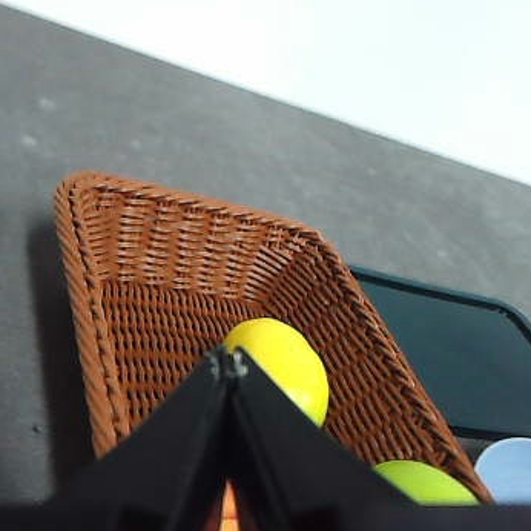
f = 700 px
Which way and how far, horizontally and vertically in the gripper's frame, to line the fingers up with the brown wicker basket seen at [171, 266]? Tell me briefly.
Shift 3.6 cm to the left and 10.4 cm down.
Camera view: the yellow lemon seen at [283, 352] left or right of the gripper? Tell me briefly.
Confirmed: right.
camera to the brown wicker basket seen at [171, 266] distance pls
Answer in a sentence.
The brown wicker basket seen at [171, 266] sits about 43.9 cm away.
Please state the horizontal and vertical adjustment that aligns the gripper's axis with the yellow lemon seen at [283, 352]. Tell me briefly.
Go 2.8 cm to the right and 10.7 cm down.
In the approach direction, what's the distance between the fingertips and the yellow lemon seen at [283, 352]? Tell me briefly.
Roughly 18.9 cm ahead of the tips.
